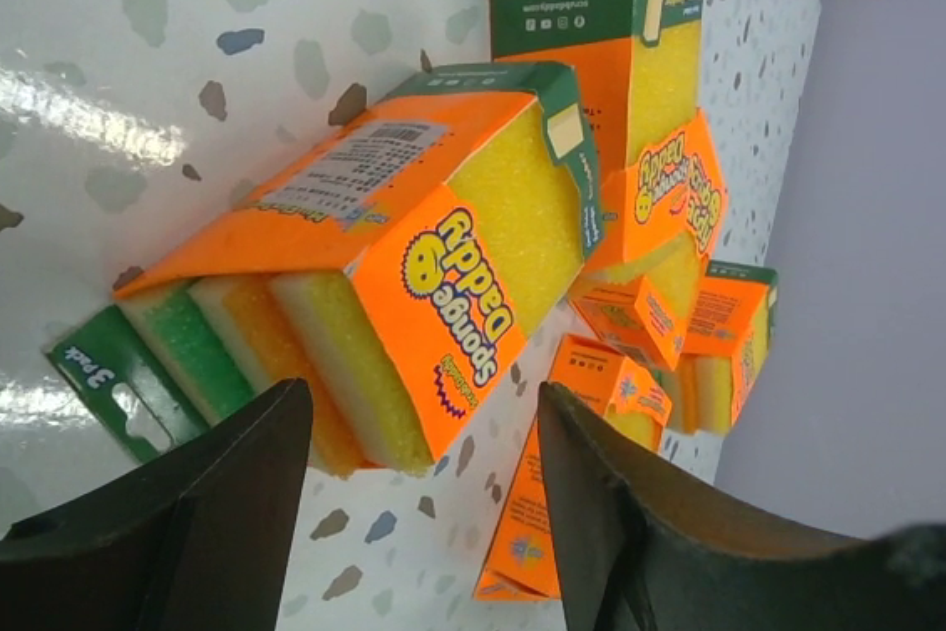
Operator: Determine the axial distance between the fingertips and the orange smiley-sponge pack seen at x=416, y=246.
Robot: Still 34 millimeters.
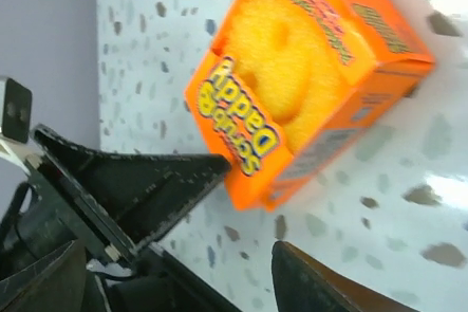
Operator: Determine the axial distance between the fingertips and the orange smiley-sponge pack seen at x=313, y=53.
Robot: Still 106 millimeters.
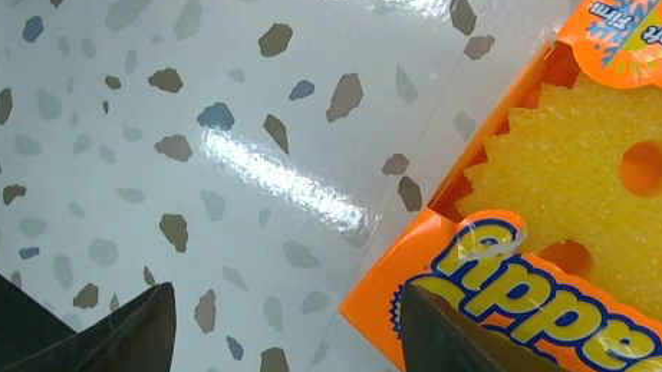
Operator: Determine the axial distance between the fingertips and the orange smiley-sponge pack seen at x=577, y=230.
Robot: Still 20 millimeters.
